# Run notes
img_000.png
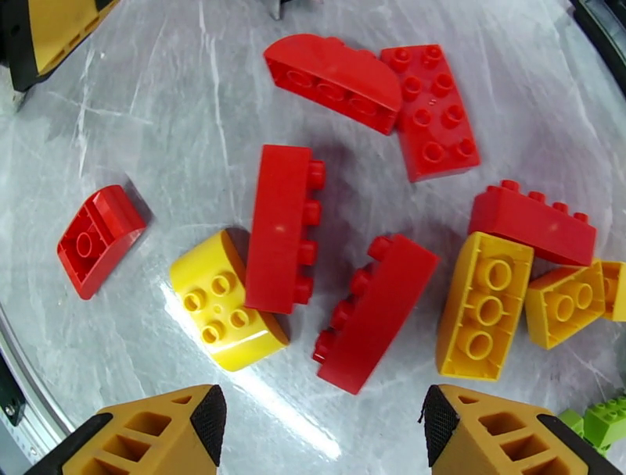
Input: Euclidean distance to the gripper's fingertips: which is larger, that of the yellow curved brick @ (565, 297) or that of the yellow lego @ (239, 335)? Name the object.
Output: The yellow curved brick.
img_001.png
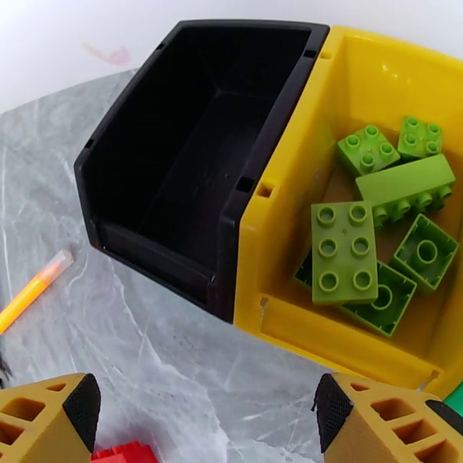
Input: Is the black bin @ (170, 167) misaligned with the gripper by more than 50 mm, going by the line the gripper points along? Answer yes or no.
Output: No.
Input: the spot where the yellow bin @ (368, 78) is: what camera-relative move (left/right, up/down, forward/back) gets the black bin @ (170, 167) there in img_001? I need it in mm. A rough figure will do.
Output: 132 mm to the right, then 46 mm up, then 89 mm back.
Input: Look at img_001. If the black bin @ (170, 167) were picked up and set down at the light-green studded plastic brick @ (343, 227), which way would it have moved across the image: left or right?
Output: Right.
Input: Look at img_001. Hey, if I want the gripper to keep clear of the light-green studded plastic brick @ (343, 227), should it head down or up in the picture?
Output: Down.
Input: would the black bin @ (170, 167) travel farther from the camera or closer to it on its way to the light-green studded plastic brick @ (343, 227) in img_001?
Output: Closer.
